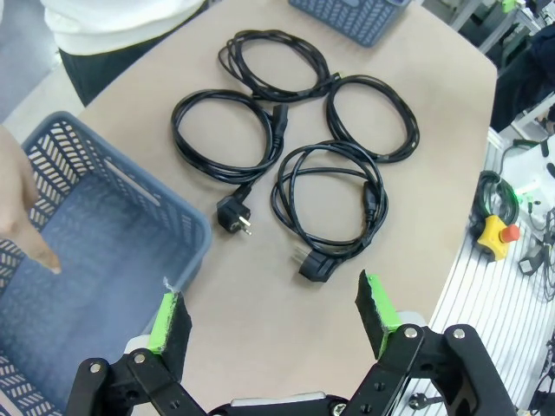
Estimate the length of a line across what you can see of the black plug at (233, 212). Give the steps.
Physical span ≈ 4.8 cm
Endpoints: (233, 193), (234, 232)
Span in the image = √((234 - 233)² + (232 - 193)²) = 39 px
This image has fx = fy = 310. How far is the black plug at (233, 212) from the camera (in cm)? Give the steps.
Distance from the camera = focal length · physical span / span in the image = 310 · 4.8 / 39 = 38.2 cm
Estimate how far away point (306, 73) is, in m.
0.489
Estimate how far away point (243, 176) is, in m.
0.399
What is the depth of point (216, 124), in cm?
42.8
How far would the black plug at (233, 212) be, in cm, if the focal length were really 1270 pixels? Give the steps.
Distance from the camera = focal length · physical span / span in the image = 1270 · 4.8 / 39 = 156.3 cm
